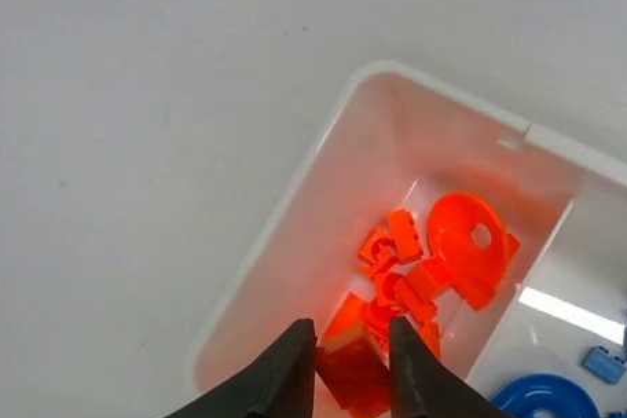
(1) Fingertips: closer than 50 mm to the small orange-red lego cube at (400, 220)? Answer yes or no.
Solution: No
